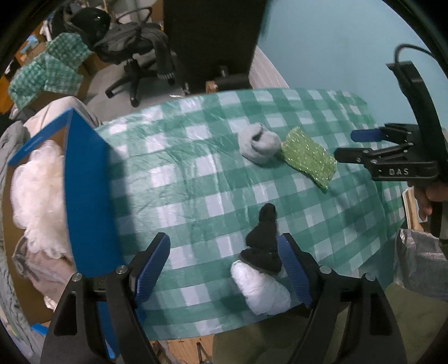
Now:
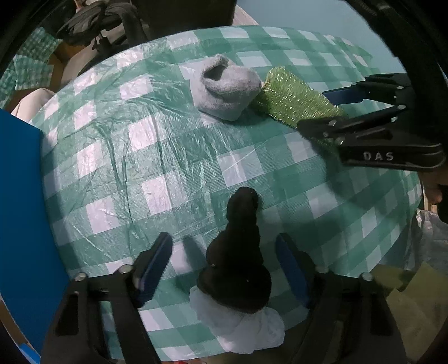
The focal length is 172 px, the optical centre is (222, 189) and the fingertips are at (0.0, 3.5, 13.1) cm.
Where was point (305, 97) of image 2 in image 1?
[308, 151]
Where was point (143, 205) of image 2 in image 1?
[205, 210]
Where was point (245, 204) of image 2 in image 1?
[269, 212]
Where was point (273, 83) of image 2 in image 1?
[289, 142]
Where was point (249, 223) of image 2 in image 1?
[271, 223]
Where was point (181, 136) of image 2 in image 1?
[231, 171]
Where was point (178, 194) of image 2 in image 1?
[228, 205]
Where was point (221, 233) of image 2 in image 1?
[255, 228]
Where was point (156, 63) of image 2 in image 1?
[211, 115]
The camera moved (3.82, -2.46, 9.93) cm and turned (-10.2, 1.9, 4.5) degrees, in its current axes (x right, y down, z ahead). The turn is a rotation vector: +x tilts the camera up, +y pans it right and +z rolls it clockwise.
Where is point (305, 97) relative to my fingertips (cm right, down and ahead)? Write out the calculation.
In image 1: (308, 151)
Lens distortion: too large to triangulate
Depth ≈ 14.2 cm
Right of the camera ≈ 8.4 cm
Down from the camera ≈ -9.3 cm
Offset = (right, down, depth) - fingertips = (8.4, -9.3, 14.2) - (0.0, 3.5, 13.1) = (8.4, -12.8, 1.1) cm
Between the fingers? no
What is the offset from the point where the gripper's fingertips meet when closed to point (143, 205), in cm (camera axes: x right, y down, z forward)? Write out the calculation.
In image 1: (205, 210)
Lens distortion: too large to triangulate
Depth ≈ 14.0 cm
Right of the camera ≈ -6.9 cm
Down from the camera ≈ 1.4 cm
Offset = (right, down, depth) - fingertips = (-6.9, 1.4, 14.0) - (0.0, 3.5, 13.1) = (-6.9, -2.1, 0.9) cm
Between the fingers? no
